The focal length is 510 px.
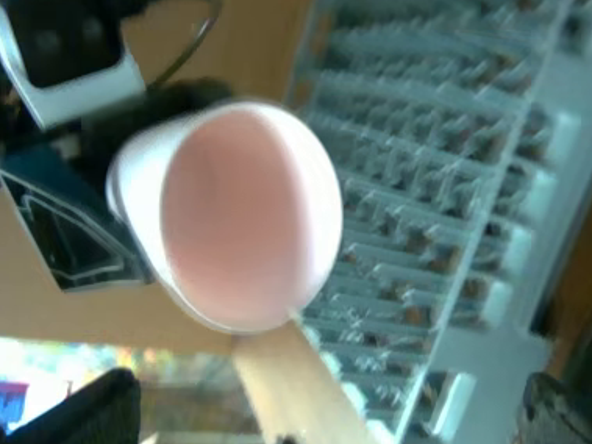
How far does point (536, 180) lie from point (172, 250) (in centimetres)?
25.3

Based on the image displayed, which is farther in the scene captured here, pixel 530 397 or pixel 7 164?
pixel 7 164

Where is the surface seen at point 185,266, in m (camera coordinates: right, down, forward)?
(-0.041, 0.017, 0.194)

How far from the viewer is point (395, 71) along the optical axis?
58.1 centimetres

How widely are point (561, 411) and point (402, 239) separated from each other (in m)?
0.478

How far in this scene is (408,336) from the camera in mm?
501

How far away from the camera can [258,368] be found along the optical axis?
2.897 ft

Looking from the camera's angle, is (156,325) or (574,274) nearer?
(574,274)

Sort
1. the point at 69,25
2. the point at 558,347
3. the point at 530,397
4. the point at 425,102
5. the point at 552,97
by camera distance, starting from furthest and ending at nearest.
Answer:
the point at 425,102 > the point at 558,347 > the point at 552,97 > the point at 69,25 > the point at 530,397

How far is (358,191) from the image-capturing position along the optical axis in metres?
0.628

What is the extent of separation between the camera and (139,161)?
0.194 m

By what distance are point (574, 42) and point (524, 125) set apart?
0.059 metres

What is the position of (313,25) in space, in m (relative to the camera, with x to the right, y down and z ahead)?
(0.025, -0.280, 0.716)

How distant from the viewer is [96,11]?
0.220 meters

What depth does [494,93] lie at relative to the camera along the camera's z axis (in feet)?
1.140

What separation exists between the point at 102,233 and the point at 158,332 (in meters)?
0.782

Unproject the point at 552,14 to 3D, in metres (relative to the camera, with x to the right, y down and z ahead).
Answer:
(0.157, -0.127, 0.297)

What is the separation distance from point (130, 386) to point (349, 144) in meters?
0.589

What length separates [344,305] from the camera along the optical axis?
0.619 metres

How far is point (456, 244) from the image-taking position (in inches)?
18.23

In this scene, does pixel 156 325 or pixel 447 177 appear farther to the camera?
pixel 156 325

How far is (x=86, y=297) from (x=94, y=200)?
2.440ft

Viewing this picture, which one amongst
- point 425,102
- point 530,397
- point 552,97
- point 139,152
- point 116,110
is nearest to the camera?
point 530,397
